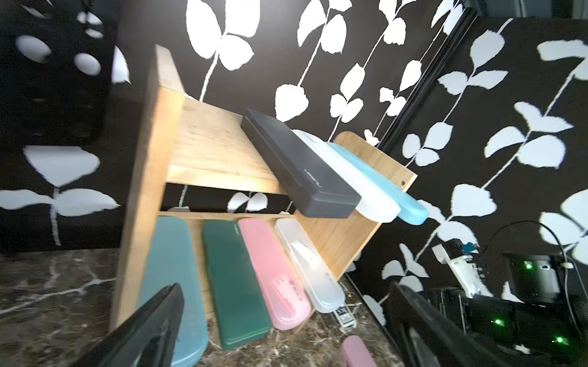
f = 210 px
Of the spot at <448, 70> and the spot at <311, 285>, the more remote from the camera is the spot at <448, 70>.
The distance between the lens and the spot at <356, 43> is 0.56 metres.
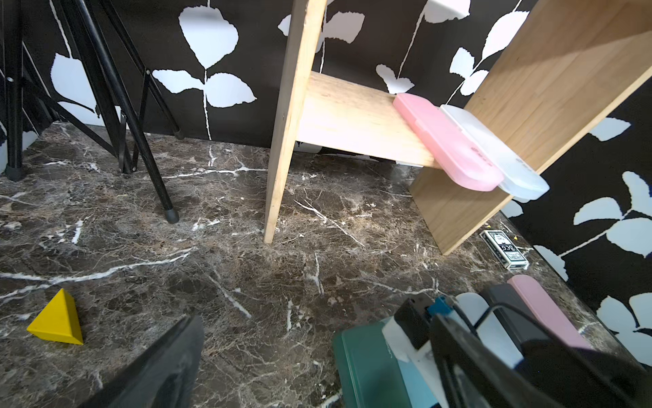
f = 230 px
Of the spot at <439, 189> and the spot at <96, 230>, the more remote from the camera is the spot at <439, 189>.
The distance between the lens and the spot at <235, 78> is 0.49 metres.
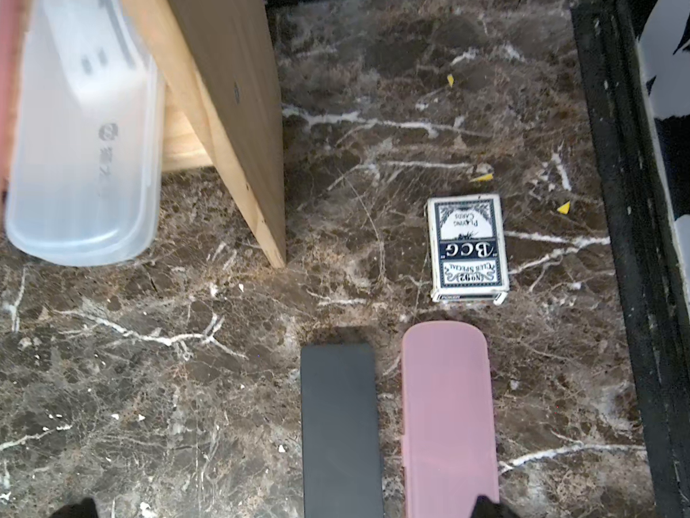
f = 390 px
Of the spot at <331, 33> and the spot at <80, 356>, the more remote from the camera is the spot at <331, 33>.
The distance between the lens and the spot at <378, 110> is 0.46 metres.
